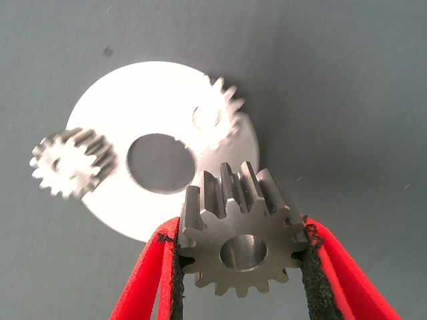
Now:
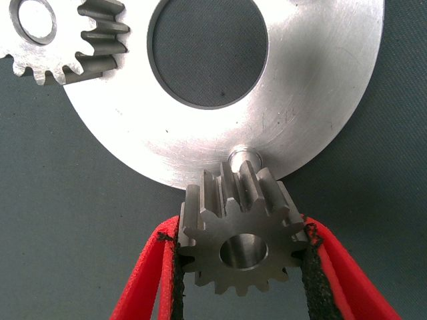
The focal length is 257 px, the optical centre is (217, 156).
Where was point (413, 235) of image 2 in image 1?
hidden
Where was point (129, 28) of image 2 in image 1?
[114, 155]
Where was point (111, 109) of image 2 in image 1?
[104, 198]
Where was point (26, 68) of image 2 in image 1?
[58, 191]
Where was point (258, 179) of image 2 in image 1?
on the gripper
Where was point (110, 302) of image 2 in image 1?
[104, 319]
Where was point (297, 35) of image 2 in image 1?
[212, 157]
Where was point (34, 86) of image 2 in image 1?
hidden
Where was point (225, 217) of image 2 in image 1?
moved
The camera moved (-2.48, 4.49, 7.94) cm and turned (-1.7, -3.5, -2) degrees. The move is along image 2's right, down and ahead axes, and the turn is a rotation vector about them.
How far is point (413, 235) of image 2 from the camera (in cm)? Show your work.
Same point in image 1: hidden, so can't triangulate
Depth by eye ≈ 14.6 cm
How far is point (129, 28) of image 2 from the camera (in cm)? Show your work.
Same point in image 1: (114, 155)
Lens distortion: small
Without the rotation = (114, 155) rotated by (1.7, 3.5, 2) degrees = (132, 144)
Parallax in y = 144 − 28 = 116 px
Pixels from centre = 144 − 156 = -12 px
Depth = (focal length × move down − pixels from centre × move ahead) ÷ parallax = (257 × 4.49 − (-12) × 7.94) ÷ 116 = (1153.93 − (-95.28)) ÷ 116 = 1249.21 ÷ 116 = 10.8 cm
